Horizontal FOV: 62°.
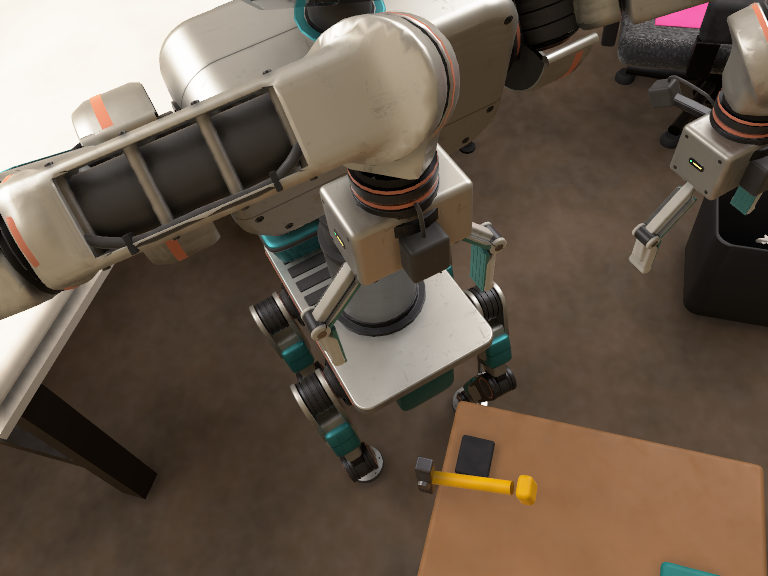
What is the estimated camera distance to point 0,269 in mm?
344

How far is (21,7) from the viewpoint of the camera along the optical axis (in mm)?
1697

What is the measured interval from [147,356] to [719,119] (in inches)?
67.61

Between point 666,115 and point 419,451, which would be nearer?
point 419,451

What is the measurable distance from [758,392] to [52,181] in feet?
5.870

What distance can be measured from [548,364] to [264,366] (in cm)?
81.3

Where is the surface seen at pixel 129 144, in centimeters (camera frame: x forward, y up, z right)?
(34.6, 7.8, -13.8)

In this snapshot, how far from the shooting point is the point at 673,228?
198.1 centimetres

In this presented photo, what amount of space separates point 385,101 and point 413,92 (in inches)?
0.66

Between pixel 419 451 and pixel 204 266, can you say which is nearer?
pixel 419 451

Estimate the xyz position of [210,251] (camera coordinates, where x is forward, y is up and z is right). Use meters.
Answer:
(2.124, 0.122, -0.580)

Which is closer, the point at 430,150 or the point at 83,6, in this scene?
the point at 430,150

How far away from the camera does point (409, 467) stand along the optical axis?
5.414 feet

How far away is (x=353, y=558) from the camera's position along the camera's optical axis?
5.056 feet

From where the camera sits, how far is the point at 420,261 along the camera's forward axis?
447 millimetres

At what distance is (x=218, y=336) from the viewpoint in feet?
6.346

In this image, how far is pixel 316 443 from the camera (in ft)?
5.619

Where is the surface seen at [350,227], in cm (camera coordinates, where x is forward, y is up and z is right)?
(43.5, 4.1, -2.3)

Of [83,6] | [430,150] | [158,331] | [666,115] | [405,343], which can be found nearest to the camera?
[430,150]

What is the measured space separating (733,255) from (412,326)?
2.841 ft

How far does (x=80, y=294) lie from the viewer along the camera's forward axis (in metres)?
1.199

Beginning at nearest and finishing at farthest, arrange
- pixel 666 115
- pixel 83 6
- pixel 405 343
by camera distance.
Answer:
pixel 405 343 < pixel 83 6 < pixel 666 115

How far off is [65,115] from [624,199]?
1.629 meters
